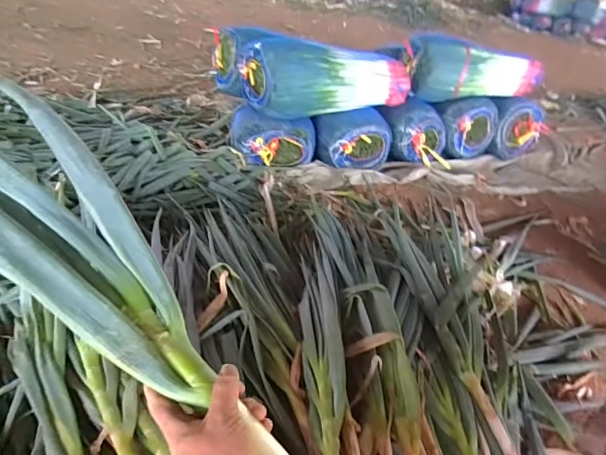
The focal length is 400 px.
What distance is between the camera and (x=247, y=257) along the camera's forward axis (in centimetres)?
107.5

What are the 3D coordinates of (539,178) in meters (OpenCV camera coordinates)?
(1.272, -0.265, 2.100)

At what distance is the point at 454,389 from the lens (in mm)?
905

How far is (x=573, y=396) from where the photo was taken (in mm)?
974

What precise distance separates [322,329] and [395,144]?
3.901 feet

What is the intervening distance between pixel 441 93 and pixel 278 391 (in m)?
1.631

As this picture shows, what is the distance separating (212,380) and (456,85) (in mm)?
1913

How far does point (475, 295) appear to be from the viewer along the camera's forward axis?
1.086 m

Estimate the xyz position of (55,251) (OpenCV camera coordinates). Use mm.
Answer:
(-252, 24, 417)

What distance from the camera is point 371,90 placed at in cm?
171.6

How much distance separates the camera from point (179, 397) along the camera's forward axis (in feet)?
1.191

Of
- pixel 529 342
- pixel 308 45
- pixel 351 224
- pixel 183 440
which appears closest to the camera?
pixel 183 440

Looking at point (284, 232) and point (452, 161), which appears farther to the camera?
point (452, 161)

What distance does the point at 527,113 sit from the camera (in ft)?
6.643

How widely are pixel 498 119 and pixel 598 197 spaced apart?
0.608 m

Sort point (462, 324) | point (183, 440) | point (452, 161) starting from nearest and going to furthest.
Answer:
point (183, 440) < point (462, 324) < point (452, 161)

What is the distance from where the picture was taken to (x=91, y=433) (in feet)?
2.272

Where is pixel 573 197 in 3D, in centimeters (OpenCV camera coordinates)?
(131.6, -14.5, 189.8)

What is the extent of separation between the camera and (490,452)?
82.5 centimetres

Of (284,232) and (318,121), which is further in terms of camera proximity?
(318,121)

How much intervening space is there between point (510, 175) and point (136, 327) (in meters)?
2.184

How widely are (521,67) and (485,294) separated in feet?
4.599
